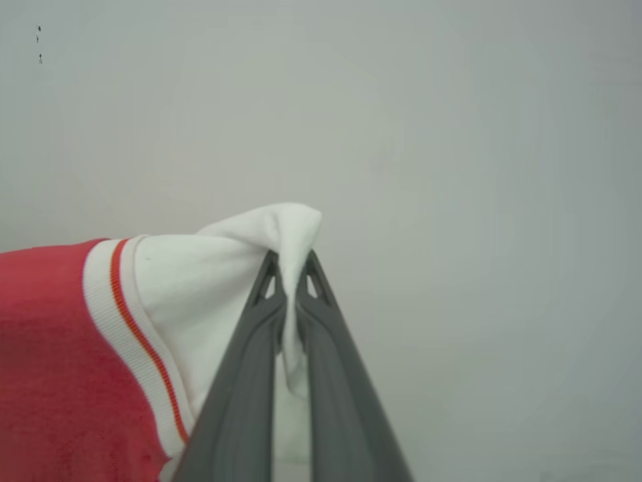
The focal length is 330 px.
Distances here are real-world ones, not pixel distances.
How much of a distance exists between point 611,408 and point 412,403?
23.5 centimetres

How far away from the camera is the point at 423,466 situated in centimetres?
41.4

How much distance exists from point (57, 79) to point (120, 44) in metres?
0.077

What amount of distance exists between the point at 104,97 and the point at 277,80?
0.570 feet

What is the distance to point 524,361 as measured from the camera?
1.251ft

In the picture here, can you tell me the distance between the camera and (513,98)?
0.282m

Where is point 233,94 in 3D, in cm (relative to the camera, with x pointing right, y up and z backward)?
(-8.4, 14.0, -30.1)

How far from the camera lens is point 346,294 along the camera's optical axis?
1.175ft

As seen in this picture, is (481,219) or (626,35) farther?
(481,219)

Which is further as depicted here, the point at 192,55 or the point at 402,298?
the point at 402,298

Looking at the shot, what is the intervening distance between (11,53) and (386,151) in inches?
14.93

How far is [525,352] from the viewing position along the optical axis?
1.242 feet

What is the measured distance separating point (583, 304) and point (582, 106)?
0.208 m

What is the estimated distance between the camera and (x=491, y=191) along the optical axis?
0.337 meters

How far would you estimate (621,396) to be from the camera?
1.298 ft

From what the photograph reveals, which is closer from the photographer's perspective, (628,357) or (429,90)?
(429,90)

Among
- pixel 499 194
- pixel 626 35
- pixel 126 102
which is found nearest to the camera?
pixel 626 35

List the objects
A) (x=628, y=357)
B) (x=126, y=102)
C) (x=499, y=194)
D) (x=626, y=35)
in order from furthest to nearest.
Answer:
(x=628, y=357), (x=499, y=194), (x=126, y=102), (x=626, y=35)

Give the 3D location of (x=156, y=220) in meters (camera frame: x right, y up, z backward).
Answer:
(-0.175, 0.022, -0.332)

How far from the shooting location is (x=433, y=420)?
1.305 feet

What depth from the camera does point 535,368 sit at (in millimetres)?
384

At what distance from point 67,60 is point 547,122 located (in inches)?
17.55

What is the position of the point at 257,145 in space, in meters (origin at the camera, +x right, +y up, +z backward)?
(-0.063, 0.095, -0.318)
